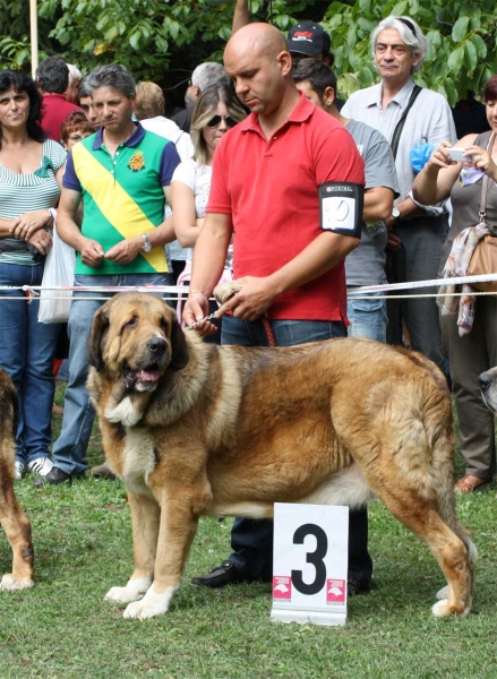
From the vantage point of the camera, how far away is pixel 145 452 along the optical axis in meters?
9.14

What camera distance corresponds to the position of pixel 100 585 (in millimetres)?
10250

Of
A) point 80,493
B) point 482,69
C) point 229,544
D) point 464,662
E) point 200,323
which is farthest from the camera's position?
point 482,69

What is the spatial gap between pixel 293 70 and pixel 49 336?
428 centimetres

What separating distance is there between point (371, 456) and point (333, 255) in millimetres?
995

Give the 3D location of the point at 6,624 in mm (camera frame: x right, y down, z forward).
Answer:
(-1080, 1269, 9095)

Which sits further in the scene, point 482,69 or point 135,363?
point 482,69

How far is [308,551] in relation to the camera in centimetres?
904

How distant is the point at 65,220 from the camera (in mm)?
14744

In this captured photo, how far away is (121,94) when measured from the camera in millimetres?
14313

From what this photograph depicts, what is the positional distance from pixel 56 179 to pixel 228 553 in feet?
16.1

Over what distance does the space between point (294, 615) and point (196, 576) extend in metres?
1.55

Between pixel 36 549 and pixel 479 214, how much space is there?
12.3ft

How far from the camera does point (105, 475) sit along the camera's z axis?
15.1 meters

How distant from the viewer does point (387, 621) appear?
9051mm

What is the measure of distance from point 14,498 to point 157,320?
1.98 meters

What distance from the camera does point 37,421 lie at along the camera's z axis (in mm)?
15662

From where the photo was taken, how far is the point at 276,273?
933cm

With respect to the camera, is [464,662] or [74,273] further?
[74,273]

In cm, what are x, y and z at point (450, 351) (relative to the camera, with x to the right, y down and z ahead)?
(139, 8, 1412)

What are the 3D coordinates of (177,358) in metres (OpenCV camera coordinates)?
(-0.32, 0.08, 9.07)

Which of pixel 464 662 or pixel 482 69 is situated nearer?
pixel 464 662

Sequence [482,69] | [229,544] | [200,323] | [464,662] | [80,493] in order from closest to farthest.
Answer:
[464,662] < [200,323] < [229,544] < [80,493] < [482,69]
